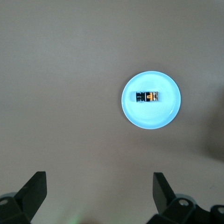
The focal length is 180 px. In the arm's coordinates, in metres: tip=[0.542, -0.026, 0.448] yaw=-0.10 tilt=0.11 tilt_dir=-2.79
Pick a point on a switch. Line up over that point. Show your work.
Switch: pixel (148, 96)
Spot straight below the gripper: (121, 114)
Gap right in the picture ~ 0.085 m
Gap up in the picture ~ 0.058 m
Picture right, in the arm's axes = (cos(yaw), sin(yaw)) = (cos(-0.10), sin(-0.10)) = (0.995, -0.100)
Picture up, in the arm's axes = (-sin(yaw), cos(yaw)) = (0.100, 0.995)
Move = gap right * picture right + gap up * picture up = 0.085 * (0.995, -0.100) + 0.058 * (0.100, 0.995) = (0.090, 0.049) m
New position = tip + move = (0.542, -0.026) + (0.090, 0.049) = (0.632, 0.023) m
Distance to move = sqrt(0.090**2 + 0.049**2) = 0.102 m
Lined up before the move (within 0.02 m)? 0.102 >= 0.02, so no
